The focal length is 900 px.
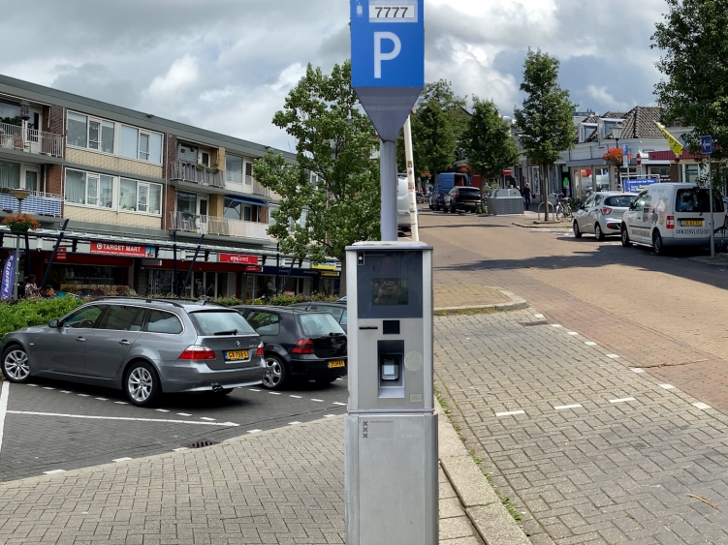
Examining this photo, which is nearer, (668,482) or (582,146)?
(668,482)

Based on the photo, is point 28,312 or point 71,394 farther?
point 28,312

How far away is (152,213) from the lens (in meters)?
49.0

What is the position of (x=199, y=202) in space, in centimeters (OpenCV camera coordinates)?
(-968, -411, 5324)

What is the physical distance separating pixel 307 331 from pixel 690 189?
1384cm

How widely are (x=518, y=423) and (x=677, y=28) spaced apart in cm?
1877

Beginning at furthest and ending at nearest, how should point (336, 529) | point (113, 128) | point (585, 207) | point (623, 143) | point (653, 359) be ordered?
point (623, 143), point (113, 128), point (585, 207), point (653, 359), point (336, 529)

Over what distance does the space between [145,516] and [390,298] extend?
2.82 meters

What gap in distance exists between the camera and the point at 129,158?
153 feet

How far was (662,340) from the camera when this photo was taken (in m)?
11.6

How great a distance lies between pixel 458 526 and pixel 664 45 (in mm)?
20994

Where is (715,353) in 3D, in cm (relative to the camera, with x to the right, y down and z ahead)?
(422, 98, 1059)

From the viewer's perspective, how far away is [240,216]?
57.2 m

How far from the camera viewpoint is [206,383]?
1187 cm

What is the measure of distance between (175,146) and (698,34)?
109ft

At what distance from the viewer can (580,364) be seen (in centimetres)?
1033

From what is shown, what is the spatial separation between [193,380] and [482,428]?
5.06m

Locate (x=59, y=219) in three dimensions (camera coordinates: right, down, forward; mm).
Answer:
(-13883, -2435, 41601)

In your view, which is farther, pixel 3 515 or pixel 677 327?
pixel 677 327

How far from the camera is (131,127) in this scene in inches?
1839

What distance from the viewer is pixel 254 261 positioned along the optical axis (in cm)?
4072

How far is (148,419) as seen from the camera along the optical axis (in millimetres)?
11107

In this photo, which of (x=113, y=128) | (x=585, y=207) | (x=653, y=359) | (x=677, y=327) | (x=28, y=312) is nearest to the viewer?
(x=653, y=359)
